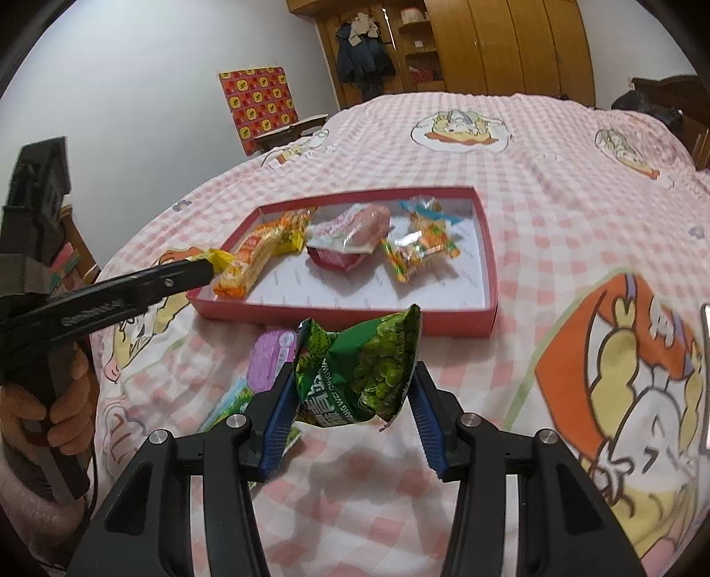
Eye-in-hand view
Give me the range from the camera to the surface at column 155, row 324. approx. 282mm
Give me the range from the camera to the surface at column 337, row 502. approx. 124mm
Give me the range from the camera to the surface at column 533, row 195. approx. 302mm
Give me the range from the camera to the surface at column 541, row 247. approx. 215mm
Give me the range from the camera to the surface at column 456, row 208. approx. 278mm
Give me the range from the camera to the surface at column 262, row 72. approx. 1771mm
